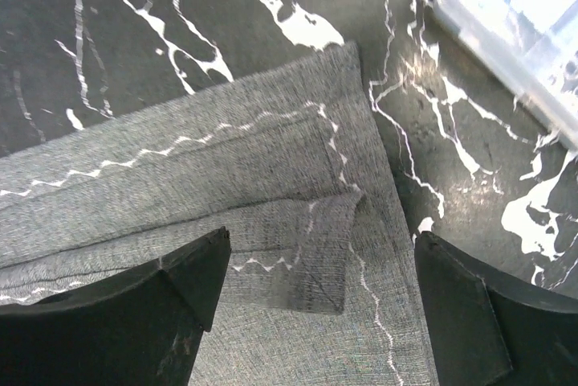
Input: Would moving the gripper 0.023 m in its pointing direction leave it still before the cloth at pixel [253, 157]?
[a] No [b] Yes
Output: [b]
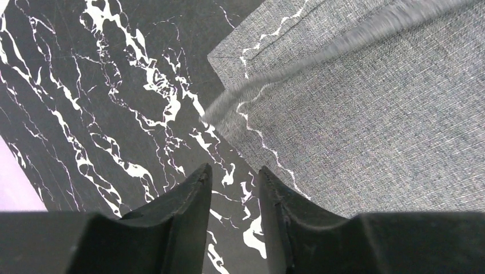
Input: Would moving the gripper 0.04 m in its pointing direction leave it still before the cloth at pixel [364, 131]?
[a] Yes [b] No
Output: [b]
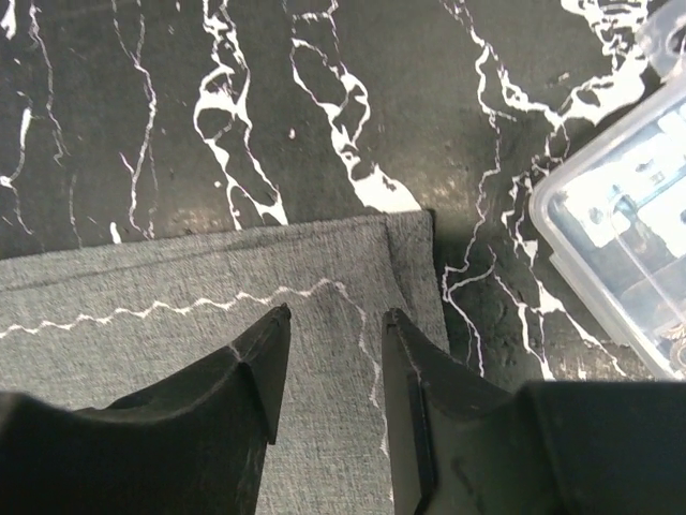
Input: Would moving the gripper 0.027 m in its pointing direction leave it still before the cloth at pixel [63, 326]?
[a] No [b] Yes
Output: [b]
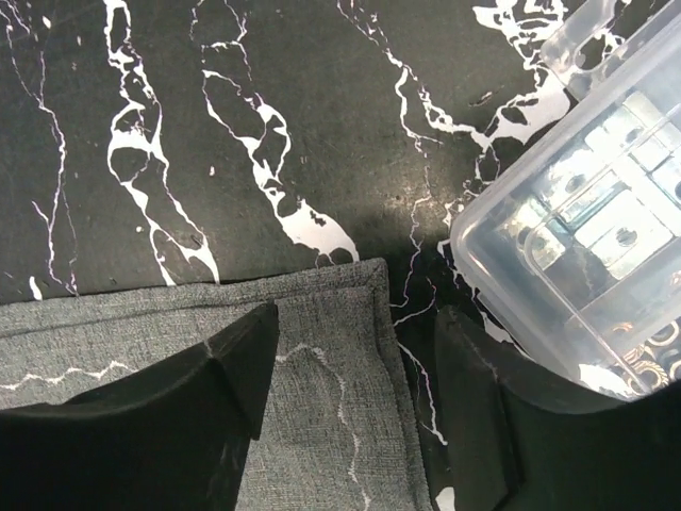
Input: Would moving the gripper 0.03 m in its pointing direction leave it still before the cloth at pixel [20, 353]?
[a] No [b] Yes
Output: [a]
